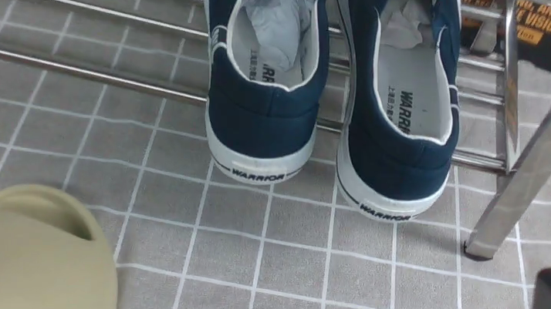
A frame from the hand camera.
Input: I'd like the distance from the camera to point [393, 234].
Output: 52.5cm
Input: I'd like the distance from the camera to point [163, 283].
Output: 47.8cm
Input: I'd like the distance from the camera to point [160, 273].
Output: 48.2cm
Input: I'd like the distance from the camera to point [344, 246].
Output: 51.3cm
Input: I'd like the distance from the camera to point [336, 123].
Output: 55.8cm
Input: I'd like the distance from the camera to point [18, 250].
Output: 41.3cm
